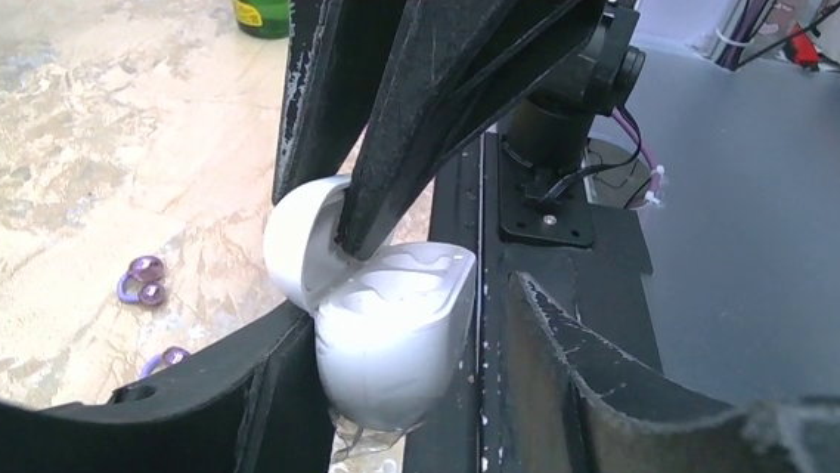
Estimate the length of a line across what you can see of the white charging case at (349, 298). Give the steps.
Real size ≈ 4.1 cm
Opposite edges: (263, 246), (457, 364)
Apparent size = √((457 − 263)² + (364 − 246)²) = 227 px
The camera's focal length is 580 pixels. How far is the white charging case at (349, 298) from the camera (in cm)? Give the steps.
Depth = focal length × real size / apparent size = 580 × 4.1 / 227 = 10.5 cm
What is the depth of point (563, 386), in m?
0.079
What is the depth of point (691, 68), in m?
0.673
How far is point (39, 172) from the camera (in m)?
0.381
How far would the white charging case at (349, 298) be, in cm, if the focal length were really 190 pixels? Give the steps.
Depth = focal length × real size / apparent size = 190 × 4.1 / 227 = 3.4 cm
